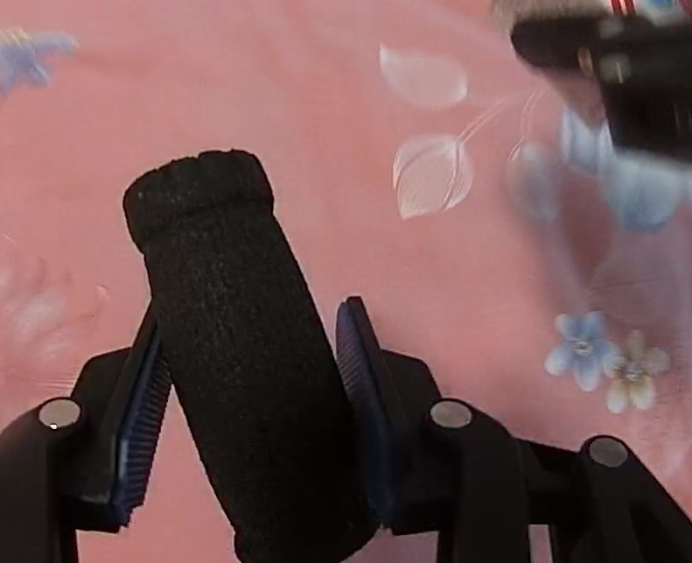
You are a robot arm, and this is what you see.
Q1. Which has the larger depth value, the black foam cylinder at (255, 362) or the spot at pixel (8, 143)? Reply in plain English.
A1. Checking the black foam cylinder at (255, 362) against the spot at pixel (8, 143), the farther from the camera turns out to be the spot at pixel (8, 143).

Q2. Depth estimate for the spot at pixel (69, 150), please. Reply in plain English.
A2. The spot at pixel (69, 150) lies at roughly 28.3 cm from the camera.

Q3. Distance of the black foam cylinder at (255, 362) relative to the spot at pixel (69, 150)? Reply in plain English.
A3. Measured point to point, the spot at pixel (69, 150) and the black foam cylinder at (255, 362) are 25.7 cm apart.

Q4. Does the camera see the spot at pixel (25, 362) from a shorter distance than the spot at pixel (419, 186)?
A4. Yes.

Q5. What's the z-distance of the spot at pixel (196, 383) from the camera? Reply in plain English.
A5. Along the camera's viewing axis, the spot at pixel (196, 383) is 9.2 cm out.

